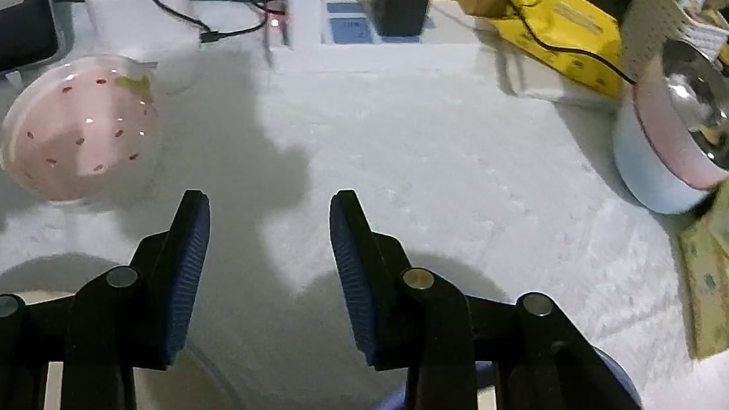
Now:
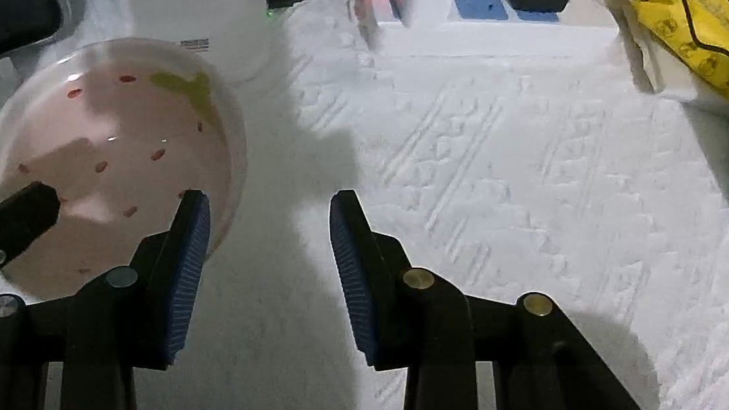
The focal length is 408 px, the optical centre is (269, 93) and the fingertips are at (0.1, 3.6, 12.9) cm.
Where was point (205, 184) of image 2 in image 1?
[148, 151]
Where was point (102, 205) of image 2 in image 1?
[79, 166]
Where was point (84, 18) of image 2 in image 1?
[73, 47]
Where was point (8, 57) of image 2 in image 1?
[17, 71]
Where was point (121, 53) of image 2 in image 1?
[97, 64]
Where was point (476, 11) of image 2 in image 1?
[348, 38]
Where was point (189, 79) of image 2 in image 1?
[138, 79]
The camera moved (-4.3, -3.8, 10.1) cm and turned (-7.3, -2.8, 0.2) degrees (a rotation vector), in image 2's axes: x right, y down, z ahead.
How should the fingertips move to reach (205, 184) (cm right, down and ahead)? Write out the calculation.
Match in image 1: (148, 151)
Lens distortion: small
Corrected for the turn = (148, 151) rotated by (7.3, 2.8, -0.2) degrees = (171, 99)
Shift in y = 99 − 184 = -85 px
Pixels from centre = 99 − 93 = 6 px
Depth = (focal length × move down − pixels from centre × move ahead) / shift = (408 × (-3.8) − 6 × 10.1) / (-85) = (-1550.4 − 60.6) / (-85) = -1611 / (-85) = 19.0 cm
Right of the camera = (x − centre x) × depth / focal length = (205 − 269) × 19.0 / 408 = -3.0 cm
Down from the camera = (y − centre y) × depth / focal length = (184 − 93) × 19.0 / 408 = 4.2 cm
Offset = (right, down, depth) − fingertips = (-3.0, 4.2, 19.0) − (0.1, 3.6, 12.9) = (-3.1, 0.6, 6.1) cm
Between the fingers? no
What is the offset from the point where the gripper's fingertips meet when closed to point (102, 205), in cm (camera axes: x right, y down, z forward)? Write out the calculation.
Match in image 1: (79, 166)
Lens distortion: significant, but it mostly cancels in the depth
Corrected for the turn = (79, 166) rotated by (7.3, 2.8, -0.2) degrees = (105, 113)
Shift in y = 113 − 205 = -92 px
Pixels from centre = 113 − 93 = 20 px
Depth = (focal length × move down − pixels from centre × move ahead) / shift = (408 × (-3.8) − 20 × 10.1) / (-92) = (-1550.4 − 202) / (-92) = -1752.4 / (-92) = 19.0 cm
Right of the camera ≈ -8.5 cm
Down from the camera ≈ 5.7 cm
Offset = (right, down, depth) − fingertips = (-8.5, 5.7, 19.0) − (0.1, 3.6, 12.9) = (-8.6, 2.1, 6.1) cm
Between the fingers? no
